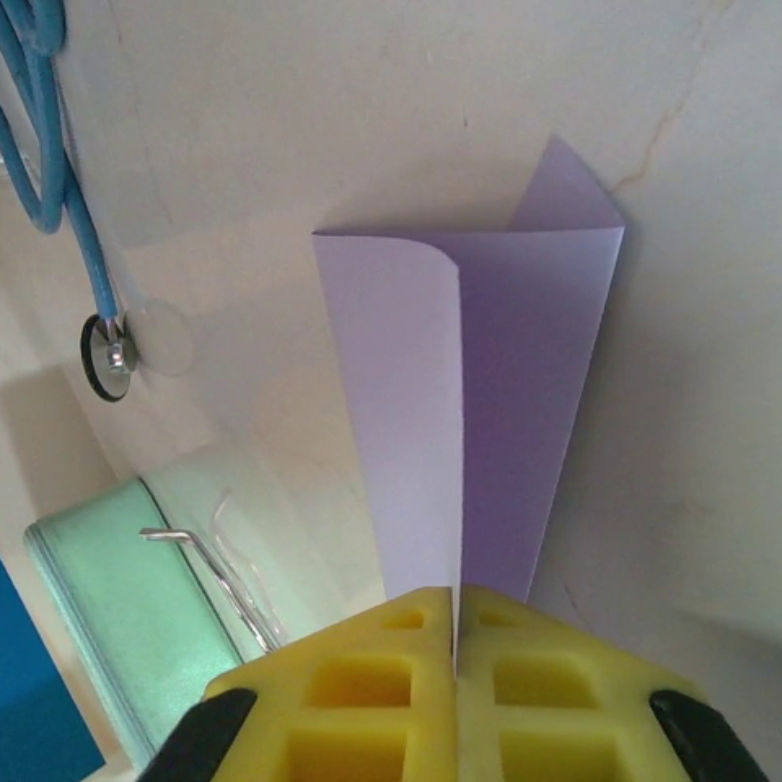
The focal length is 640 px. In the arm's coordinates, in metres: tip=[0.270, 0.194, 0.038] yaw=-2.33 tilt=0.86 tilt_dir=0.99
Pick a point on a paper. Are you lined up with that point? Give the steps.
Paper: pixel (465, 333)
Where the gripper would land, going straight down: (577, 528)
Gap right in the image: about -0.020 m
Gap up in the image: about 0.032 m
Image right, in the arm's axes = (cos(yaw), sin(yaw)) = (cos(-2.33), sin(-2.33)) = (-0.688, -0.725)
Image up, in the arm's axes = (-sin(yaw), cos(yaw)) = (0.725, -0.688)
Move = gap right * image right + gap up * image up = -0.020 * (-0.688, -0.725) + 0.032 * (0.725, -0.688) = (0.037, -0.008) m
New position = tip + move = (0.270, 0.194) + (0.037, -0.008) = (0.307, 0.186) m
Length of the move = sqrt(0.037^2 + (-0.008)^2) = 0.038 m
Lined up (within 0.02 m)? 0.038 >= 0.02, so no
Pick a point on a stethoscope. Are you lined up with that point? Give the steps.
Stethoscope: pixel (26, 28)
Where the gripper would land, going straight down: (577, 528)
Gap right in the image: about -0.263 m
Gap up in the image: about 0.059 m
Image right, in the arm's axes = (cos(yaw), sin(yaw)) = (cos(-2.33), sin(-2.33)) = (-0.688, -0.725)
Image up, in the arm's axes = (-sin(yaw), cos(yaw)) = (0.725, -0.688)
Move = gap right * image right + gap up * image up = -0.263 * (-0.688, -0.725) + 0.059 * (0.725, -0.688) = (0.224, 0.150) m
New position = tip + move = (0.270, 0.194) + (0.224, 0.150) = (0.494, 0.344) m
Length of the move = sqrt(0.224^2 + 0.150^2) = 0.270 m
Lined up (within 0.02 m)? 0.270 >= 0.02, so no
